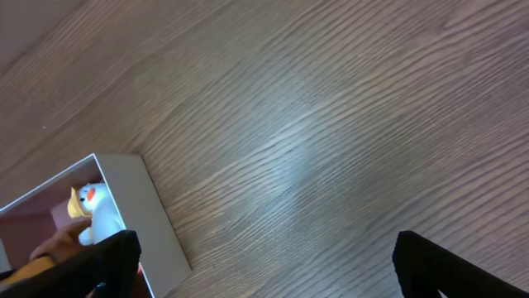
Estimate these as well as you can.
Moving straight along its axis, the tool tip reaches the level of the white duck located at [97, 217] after twenty centimetres.
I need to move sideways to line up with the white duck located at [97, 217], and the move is twenty-one centimetres left.
